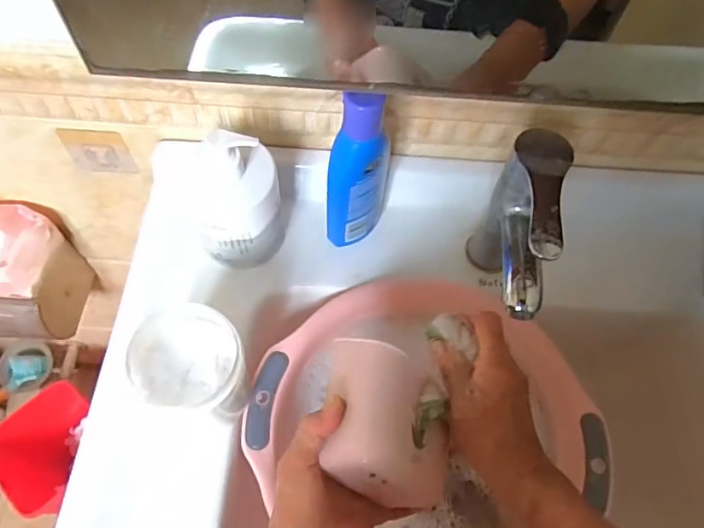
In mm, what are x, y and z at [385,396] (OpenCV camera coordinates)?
(23, 90, 364)

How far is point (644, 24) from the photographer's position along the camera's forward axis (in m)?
1.025

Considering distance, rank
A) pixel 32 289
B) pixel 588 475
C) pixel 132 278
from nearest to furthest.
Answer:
pixel 588 475
pixel 132 278
pixel 32 289

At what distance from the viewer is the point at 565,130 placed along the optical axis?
514mm

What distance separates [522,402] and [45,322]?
2.035 feet

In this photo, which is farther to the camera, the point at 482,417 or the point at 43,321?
the point at 43,321

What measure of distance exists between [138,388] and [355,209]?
242 millimetres

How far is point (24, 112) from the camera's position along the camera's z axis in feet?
1.763

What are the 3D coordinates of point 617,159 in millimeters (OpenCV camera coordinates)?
(271, -107, 542)

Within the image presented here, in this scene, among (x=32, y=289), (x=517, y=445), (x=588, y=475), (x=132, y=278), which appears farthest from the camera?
(x=32, y=289)

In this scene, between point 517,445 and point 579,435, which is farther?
point 579,435

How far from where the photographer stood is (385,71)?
1.700 ft

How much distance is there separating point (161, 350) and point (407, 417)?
0.210m

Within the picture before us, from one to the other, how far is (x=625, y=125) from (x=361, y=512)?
42.5 cm

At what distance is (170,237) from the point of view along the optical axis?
0.530m

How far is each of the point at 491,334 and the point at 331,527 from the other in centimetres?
17.5

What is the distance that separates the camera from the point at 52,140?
0.570 metres

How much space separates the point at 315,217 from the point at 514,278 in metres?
0.229

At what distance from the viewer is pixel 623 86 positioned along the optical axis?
0.628 m

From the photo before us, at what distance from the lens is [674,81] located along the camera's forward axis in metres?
0.652

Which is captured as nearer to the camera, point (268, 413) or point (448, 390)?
point (448, 390)

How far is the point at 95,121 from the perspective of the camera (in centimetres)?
53.8

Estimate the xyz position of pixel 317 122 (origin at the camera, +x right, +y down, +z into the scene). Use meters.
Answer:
(-0.034, -0.140, 0.526)
